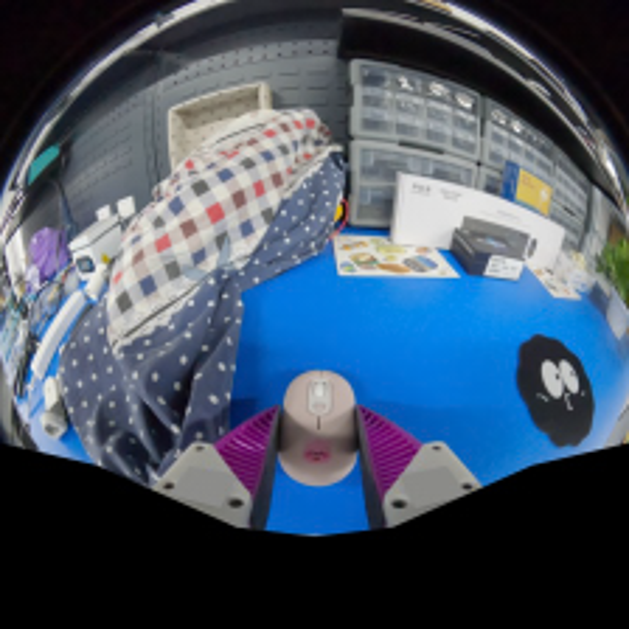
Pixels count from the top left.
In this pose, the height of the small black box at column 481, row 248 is 69 mm.
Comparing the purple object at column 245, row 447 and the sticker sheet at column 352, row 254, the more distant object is the sticker sheet.
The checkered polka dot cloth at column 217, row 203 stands 240 mm high.
